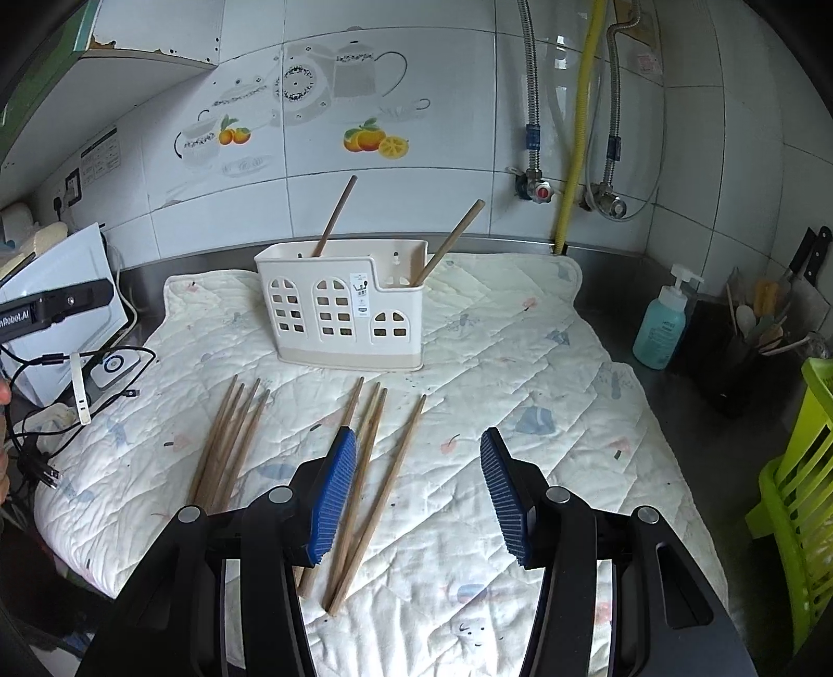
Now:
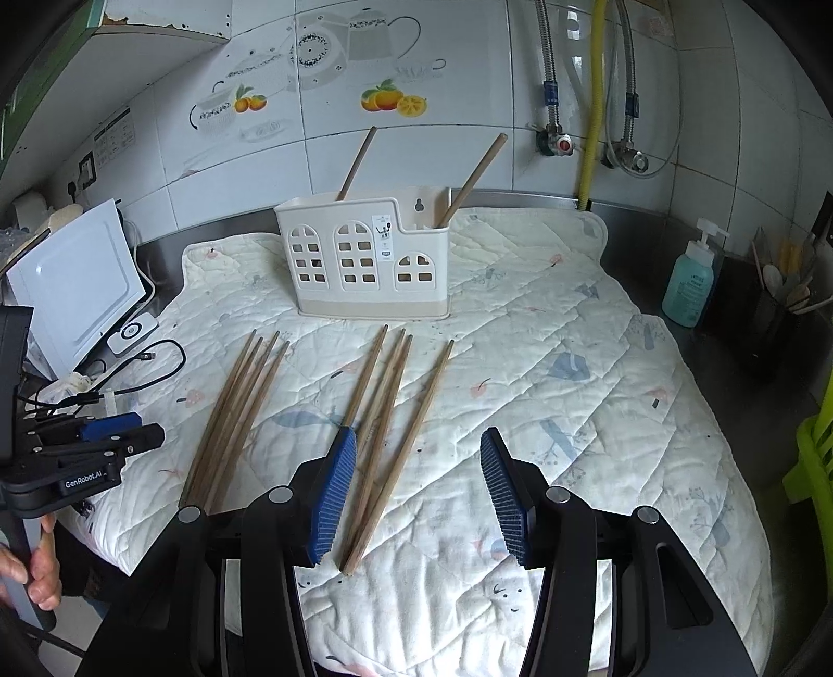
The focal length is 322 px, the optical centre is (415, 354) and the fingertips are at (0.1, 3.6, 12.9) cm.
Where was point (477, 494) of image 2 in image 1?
[445, 546]
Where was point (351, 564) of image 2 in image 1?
[335, 606]
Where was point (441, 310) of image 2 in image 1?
[415, 361]
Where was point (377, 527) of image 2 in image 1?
[356, 574]
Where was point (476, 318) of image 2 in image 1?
[449, 370]
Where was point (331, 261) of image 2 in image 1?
[310, 314]
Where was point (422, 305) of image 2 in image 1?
[397, 358]
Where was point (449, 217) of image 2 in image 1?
[424, 276]
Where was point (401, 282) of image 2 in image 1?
[376, 336]
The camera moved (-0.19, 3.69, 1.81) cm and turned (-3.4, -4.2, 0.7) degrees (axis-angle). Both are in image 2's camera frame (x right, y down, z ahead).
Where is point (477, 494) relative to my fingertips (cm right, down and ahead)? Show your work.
In image 1: (445, 546)
Lens distortion: too large to triangulate
Depth ≈ 19.8 cm
Right of the camera ≈ 4.2 cm
Down from the camera ≈ 9.4 cm
From the fingertips = (right, down, depth) − fingertips = (4.2, 9.4, 19.8) − (0.1, 3.6, 12.9) = (4.1, 5.8, 6.9) cm
If I closed now, would that point be between the fingertips? no
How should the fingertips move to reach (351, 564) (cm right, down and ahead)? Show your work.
In image 1: (335, 606)
Lens distortion: too large to triangulate
Depth ≈ 15.7 cm
Right of the camera ≈ -3.8 cm
Down from the camera ≈ 12.4 cm
From the fingertips = (right, down, depth) − fingertips = (-3.8, 12.4, 15.7) − (0.1, 3.6, 12.9) = (-3.9, 8.8, 2.8) cm
If I closed now, would that point be between the fingertips? no
